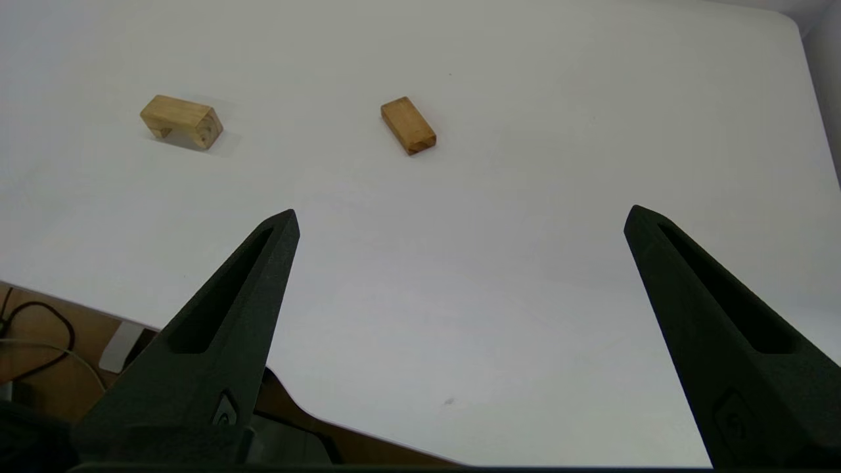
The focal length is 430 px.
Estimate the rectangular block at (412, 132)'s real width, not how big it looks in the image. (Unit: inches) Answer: 1.2 in.
